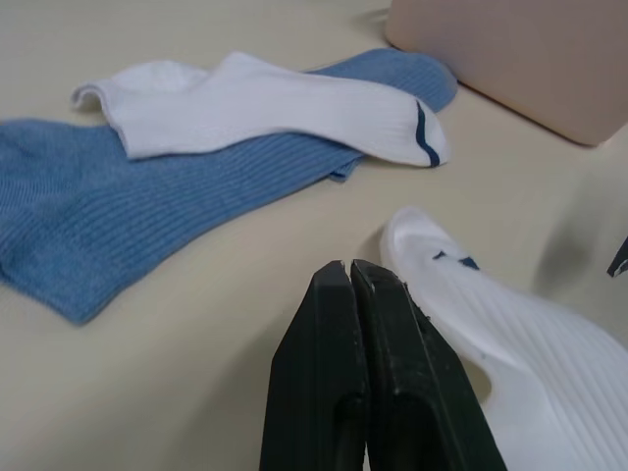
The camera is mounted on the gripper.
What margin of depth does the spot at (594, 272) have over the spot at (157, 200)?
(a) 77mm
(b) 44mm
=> b
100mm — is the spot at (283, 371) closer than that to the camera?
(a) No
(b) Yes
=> b
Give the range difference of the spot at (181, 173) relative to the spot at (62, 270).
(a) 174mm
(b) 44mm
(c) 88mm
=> b
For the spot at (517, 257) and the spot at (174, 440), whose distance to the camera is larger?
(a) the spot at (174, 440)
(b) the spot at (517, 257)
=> b
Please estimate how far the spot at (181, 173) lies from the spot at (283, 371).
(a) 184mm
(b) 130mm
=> b
